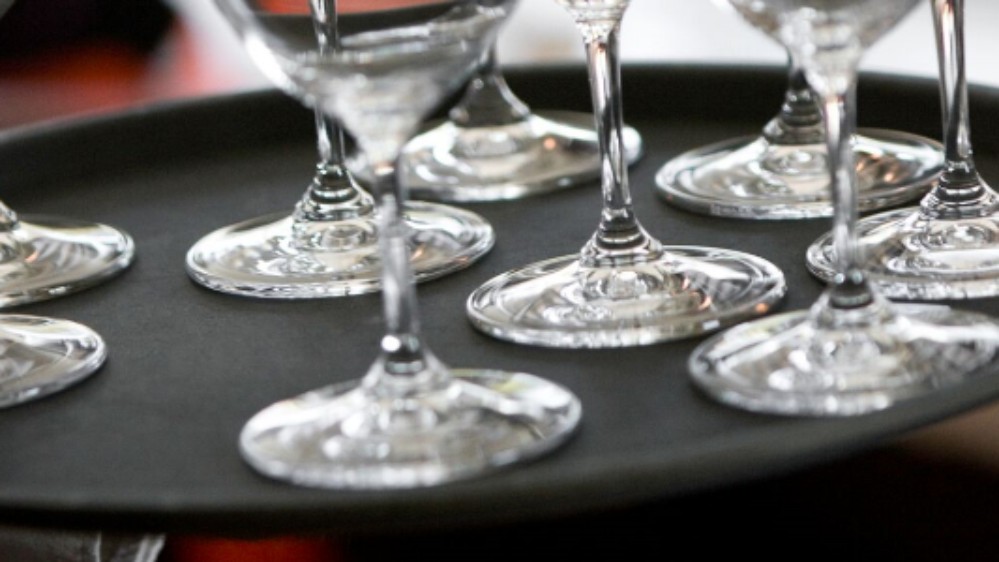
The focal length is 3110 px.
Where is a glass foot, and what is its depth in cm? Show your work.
Pixel: (407, 428)
Edge pixels: (242, 448), (578, 411)
Size in pixels = √((578 - 242)² + (448 - 411)²) = 338 px
Real size ≈ 7.0 cm
Depth = focal length × real size / size in pixels = 3110 × 7.0 / 338 = 64.4 cm
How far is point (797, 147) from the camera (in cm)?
85.7
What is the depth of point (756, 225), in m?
0.80
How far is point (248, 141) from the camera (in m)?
0.94
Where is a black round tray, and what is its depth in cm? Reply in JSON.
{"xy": [306, 343], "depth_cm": 72.7}
